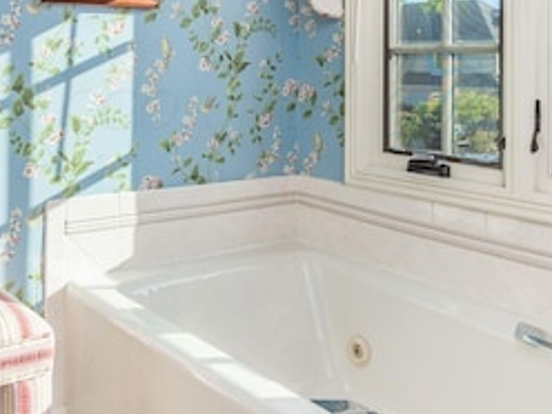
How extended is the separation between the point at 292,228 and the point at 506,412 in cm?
100

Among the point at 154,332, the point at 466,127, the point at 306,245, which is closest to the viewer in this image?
the point at 154,332

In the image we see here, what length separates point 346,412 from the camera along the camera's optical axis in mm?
2191

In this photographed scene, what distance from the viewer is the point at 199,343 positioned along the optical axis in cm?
178

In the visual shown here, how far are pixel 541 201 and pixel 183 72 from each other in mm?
1103

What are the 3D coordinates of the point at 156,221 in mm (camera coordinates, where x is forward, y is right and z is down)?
(2342, -377, 41)

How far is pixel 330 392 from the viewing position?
2408 millimetres

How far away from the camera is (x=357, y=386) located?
7.79 feet

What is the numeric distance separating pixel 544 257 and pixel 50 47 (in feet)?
4.69

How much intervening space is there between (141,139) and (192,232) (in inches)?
14.4

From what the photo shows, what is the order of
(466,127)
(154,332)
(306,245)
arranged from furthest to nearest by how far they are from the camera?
(306,245) → (466,127) → (154,332)

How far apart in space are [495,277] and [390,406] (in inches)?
18.7

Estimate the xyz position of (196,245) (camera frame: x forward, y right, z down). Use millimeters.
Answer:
(2465, -263, 121)

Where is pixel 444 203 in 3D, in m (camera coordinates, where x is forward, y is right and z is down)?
(2.26, 0.48, -0.02)

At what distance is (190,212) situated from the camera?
7.97 ft

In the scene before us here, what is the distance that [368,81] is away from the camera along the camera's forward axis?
7.96 ft

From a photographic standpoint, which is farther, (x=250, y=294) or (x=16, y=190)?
(x=250, y=294)

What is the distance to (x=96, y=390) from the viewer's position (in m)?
2.05

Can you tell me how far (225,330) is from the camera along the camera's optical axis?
235 centimetres

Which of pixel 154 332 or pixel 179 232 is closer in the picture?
pixel 154 332

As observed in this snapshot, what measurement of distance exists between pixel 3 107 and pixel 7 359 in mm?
712

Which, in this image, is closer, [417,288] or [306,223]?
[417,288]

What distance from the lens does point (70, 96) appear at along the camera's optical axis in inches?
81.8
